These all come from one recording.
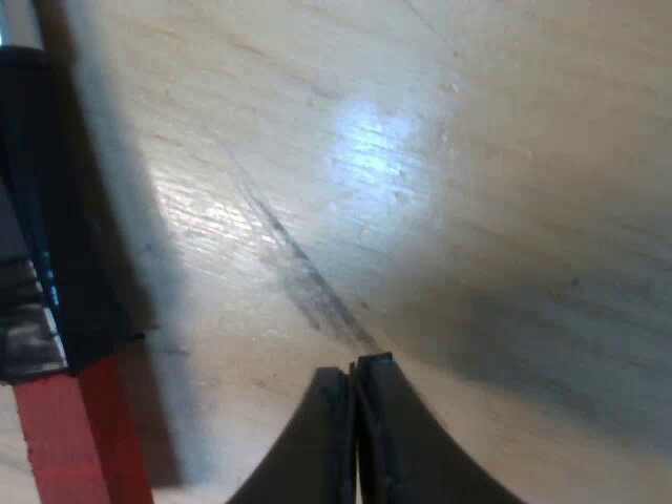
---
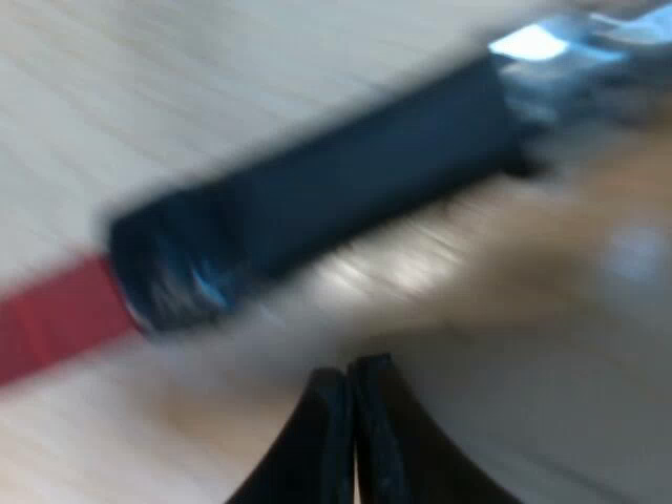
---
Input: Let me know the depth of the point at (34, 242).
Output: About 0.151 meters from the camera.
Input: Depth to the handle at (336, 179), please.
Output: Estimated at 0.094 meters.
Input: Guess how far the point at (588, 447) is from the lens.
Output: Roughly 0.115 meters.
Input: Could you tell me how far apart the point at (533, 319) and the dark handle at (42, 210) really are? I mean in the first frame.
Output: Around 0.109 meters, point to point.
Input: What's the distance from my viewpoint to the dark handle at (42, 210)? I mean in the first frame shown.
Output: I'd say 0.139 meters.
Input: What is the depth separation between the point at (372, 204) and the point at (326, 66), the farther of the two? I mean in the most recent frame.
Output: 0.025 meters more distance.
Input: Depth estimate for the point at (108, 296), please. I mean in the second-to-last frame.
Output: About 0.151 meters from the camera.
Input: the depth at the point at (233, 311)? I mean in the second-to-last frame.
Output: Its depth is about 0.159 meters.
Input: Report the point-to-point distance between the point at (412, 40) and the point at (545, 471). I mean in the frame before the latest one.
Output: ~0.102 meters
